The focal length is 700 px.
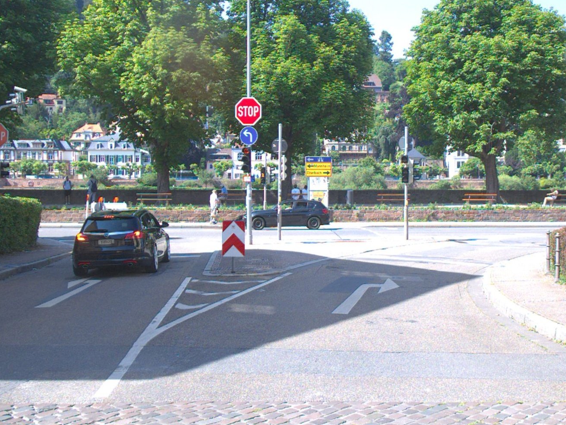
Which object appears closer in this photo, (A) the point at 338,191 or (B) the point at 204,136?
(B) the point at 204,136

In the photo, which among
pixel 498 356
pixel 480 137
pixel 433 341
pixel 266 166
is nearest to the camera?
pixel 498 356

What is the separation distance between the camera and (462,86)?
45.0 metres

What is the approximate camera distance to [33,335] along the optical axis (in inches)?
347

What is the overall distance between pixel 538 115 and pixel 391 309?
4069 centimetres

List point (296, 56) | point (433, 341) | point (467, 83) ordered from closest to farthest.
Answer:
point (433, 341) < point (296, 56) < point (467, 83)

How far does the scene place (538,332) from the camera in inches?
347

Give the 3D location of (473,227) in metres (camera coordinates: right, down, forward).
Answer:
(9.07, 0.69, 32.86)

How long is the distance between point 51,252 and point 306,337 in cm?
1556

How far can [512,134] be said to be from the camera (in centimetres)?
4258

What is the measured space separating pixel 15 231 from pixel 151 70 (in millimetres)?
20870

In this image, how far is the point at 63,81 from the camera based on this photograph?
40719 millimetres

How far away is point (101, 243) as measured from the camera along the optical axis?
614 inches

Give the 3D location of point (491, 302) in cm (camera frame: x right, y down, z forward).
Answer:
(353, 144, 1169)

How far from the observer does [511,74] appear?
144ft

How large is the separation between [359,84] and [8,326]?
117ft

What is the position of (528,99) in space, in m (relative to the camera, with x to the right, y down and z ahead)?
(17.59, -7.73, 49.19)

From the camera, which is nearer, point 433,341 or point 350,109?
point 433,341

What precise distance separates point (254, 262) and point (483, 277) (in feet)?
18.0

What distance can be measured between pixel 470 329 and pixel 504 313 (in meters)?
1.78

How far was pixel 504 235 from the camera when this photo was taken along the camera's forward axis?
94.9ft

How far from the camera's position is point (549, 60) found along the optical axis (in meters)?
43.3

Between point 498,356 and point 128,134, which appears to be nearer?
point 498,356
